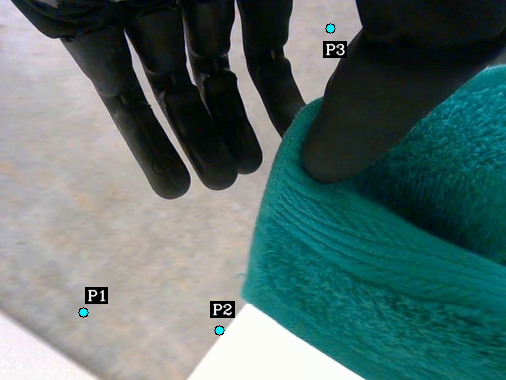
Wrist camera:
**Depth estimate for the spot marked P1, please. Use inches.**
26 inches.

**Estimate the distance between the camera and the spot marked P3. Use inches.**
33 inches.

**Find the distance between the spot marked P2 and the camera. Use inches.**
29 inches.

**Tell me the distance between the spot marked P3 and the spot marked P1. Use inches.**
36 inches.

